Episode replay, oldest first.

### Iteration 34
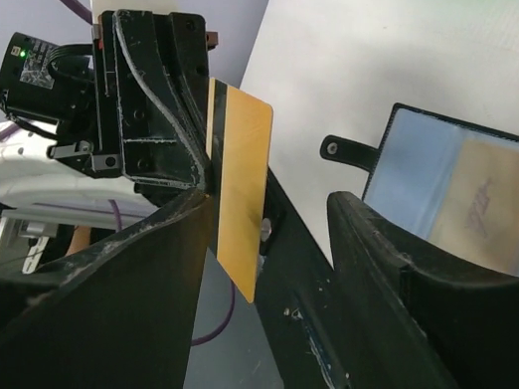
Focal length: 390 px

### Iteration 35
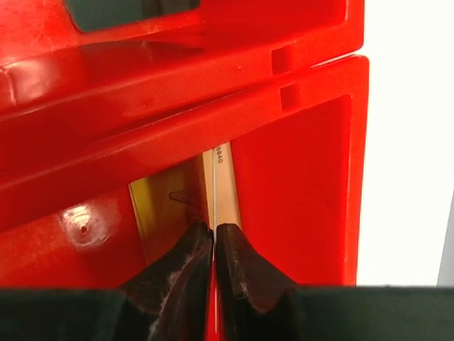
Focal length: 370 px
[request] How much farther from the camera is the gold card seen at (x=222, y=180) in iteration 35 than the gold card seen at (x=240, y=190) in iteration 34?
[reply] 0.024 metres

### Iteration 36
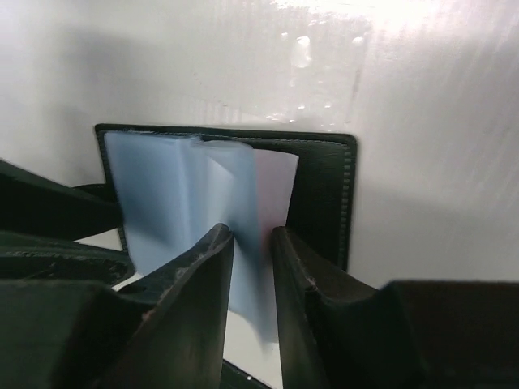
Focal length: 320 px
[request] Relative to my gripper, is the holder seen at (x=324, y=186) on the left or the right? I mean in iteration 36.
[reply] Right
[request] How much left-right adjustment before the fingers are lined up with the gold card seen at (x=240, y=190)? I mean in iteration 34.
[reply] Left 0.012 metres
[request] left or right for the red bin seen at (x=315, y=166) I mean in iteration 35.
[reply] Right
